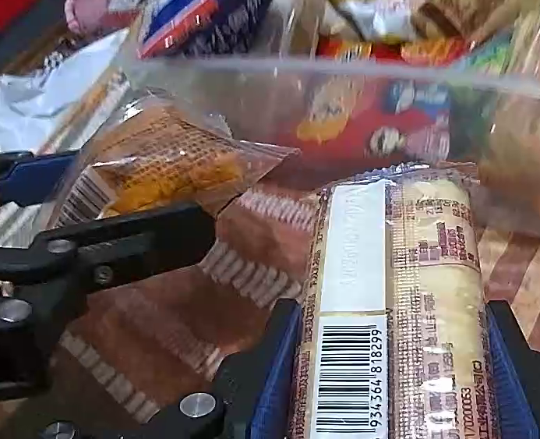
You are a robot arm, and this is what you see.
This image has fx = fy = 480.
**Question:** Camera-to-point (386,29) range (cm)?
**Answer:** About 21.6 centimeters.

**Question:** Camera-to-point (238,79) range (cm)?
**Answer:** About 19.9 centimeters.

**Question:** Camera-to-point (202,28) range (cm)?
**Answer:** About 20.9 centimeters.

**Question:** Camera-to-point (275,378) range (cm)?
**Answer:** About 9.0 centimeters.

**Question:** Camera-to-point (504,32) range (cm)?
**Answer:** About 19.3 centimeters.

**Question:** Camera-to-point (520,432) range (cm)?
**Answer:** About 6.9 centimeters.

